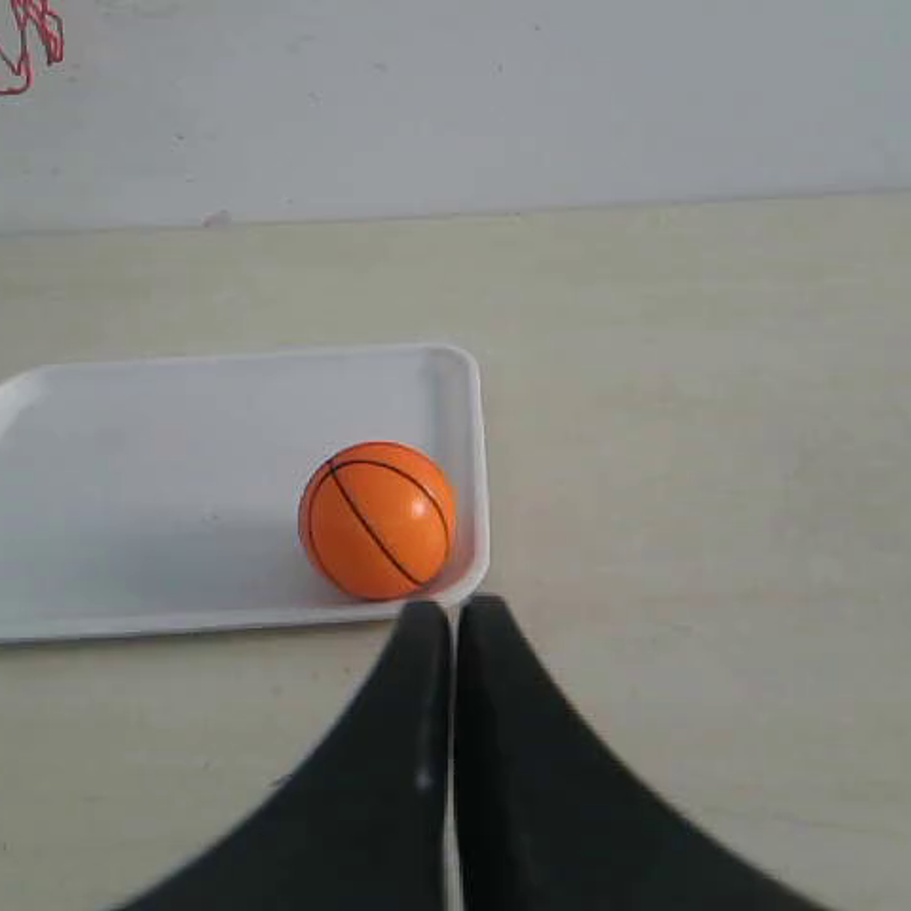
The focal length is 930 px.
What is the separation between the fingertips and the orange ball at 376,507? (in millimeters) 215 millimeters
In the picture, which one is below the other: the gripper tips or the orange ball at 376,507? the gripper tips
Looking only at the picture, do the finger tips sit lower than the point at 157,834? no
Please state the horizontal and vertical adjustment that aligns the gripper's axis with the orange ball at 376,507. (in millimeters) left 26 millimeters, down 75 millimeters
